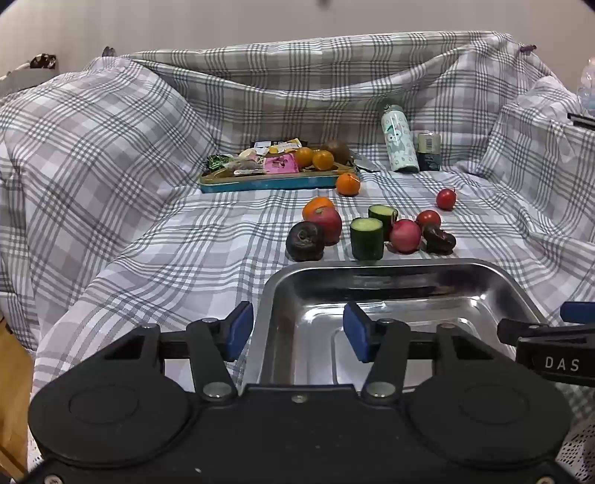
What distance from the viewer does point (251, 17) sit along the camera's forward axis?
1.648 feet

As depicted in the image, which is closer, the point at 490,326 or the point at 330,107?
the point at 490,326

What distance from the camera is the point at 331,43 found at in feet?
1.704

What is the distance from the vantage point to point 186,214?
1.358 ft

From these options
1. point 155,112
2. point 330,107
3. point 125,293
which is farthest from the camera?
point 330,107

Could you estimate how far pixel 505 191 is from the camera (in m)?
0.480

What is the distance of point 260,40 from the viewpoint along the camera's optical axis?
534 mm

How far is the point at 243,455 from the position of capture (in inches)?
1.62

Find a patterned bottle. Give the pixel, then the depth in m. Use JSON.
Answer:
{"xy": [398, 139], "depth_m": 0.568}

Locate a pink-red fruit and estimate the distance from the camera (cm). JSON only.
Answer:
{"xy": [404, 235], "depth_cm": 29.6}

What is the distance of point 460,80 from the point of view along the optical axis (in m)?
0.501

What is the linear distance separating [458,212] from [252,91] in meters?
0.496

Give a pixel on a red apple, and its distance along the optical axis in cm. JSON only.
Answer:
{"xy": [328, 223], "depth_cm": 31.4}

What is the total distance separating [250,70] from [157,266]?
51.7 cm

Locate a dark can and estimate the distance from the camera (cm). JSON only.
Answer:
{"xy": [430, 153], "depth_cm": 57.2}

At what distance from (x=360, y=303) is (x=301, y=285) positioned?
60 millimetres

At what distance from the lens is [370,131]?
0.651 m

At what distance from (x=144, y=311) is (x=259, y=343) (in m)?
0.090

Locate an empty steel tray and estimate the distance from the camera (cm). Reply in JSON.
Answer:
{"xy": [520, 293], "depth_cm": 20.9}

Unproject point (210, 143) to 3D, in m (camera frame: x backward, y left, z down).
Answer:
(-0.623, 0.220, -0.243)

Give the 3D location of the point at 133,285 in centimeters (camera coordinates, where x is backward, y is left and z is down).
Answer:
(-21.1, 14.7, 3.7)

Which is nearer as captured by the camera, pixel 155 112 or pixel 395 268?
pixel 395 268

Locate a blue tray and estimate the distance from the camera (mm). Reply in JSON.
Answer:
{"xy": [268, 182], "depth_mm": 486}
